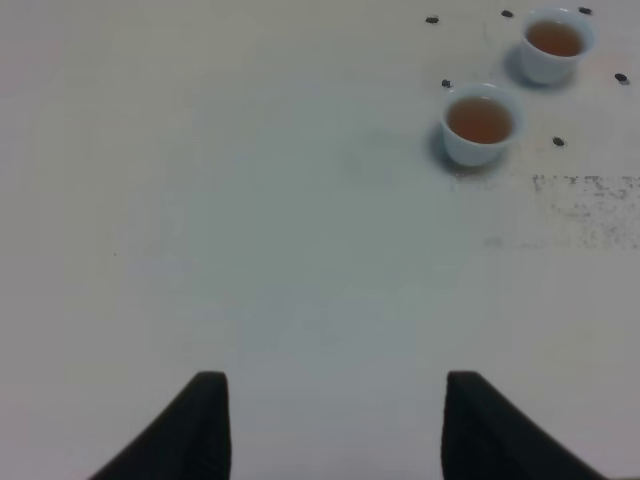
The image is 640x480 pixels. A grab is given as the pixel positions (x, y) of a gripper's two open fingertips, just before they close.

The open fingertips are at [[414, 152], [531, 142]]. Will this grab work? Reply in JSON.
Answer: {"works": true}

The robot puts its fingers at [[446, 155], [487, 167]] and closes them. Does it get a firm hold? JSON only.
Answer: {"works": false, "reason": "too_narrow"}

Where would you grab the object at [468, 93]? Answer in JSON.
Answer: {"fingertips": [[416, 128], [530, 160]]}

